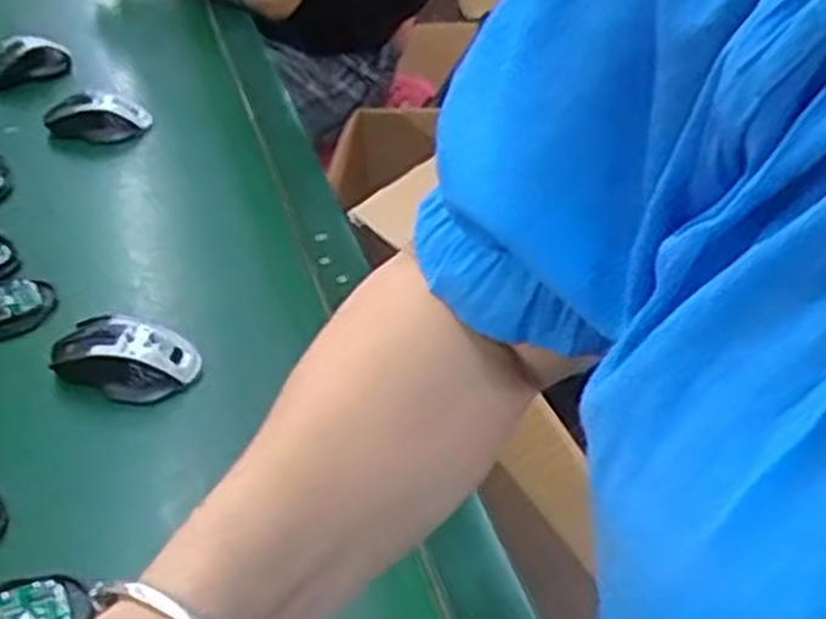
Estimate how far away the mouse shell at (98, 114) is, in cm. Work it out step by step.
Edges: (48, 111), (152, 127)
True size ≈ 12.2 cm
Size in pixels = √((152 − 48)² + (127 − 111)²) = 105 px
Focal length ≈ 950 px
Distance = focal length × true size ÷ size in pixels = 950 × 12.2 ÷ 105 = 110.4 cm
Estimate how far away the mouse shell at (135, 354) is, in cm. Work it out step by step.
Edges: (57, 340), (197, 380)
True size ≈ 11.6 cm
Size in pixels = √((197 − 57)² + (380 − 340)²) = 146 px
Distance = focal length × true size ÷ size in pixels = 950 × 11.6 ÷ 146 = 75.5 cm
